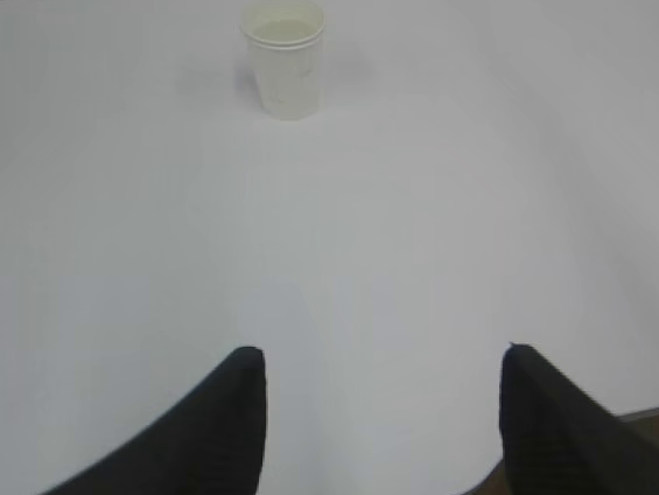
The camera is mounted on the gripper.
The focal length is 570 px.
the cup left/right from fingers (inches; count right as positive):
-3.0
the cup forward distance from tips along the approach axis (inches):
15.4
up-down alignment to the cup, tool frame (inches; count up as positive):
+1.6
